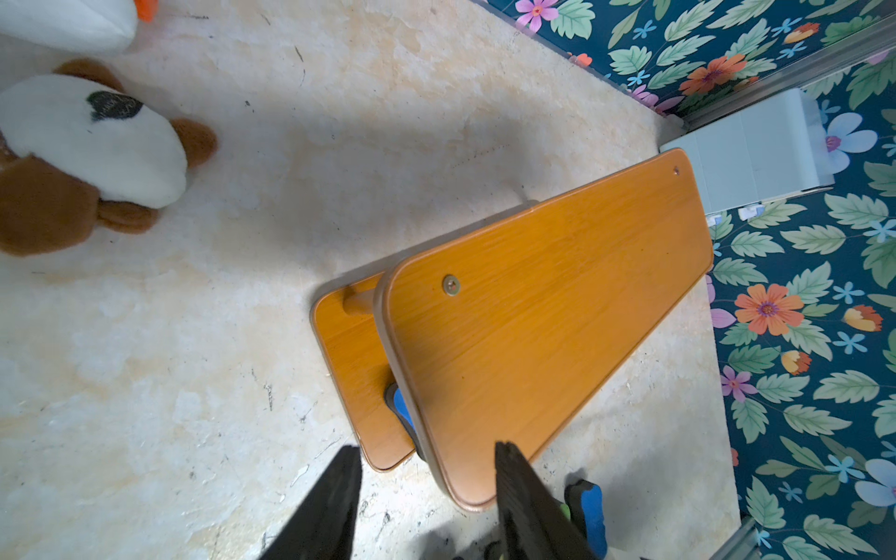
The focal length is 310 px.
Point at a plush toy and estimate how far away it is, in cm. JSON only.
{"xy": [98, 158], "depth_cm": 15.8}
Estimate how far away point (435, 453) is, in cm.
11.1
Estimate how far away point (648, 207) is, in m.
0.216
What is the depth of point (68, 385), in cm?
16.7
